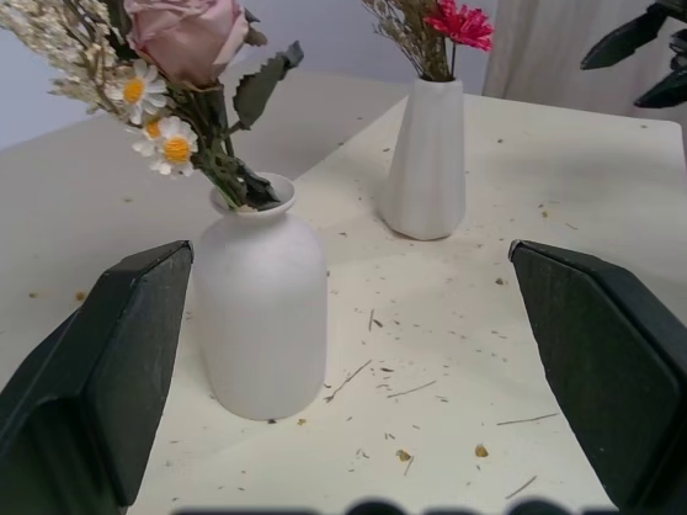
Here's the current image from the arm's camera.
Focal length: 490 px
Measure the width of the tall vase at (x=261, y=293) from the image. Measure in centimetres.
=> 7.1 centimetres
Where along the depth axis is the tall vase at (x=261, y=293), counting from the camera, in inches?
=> 9.4 inches
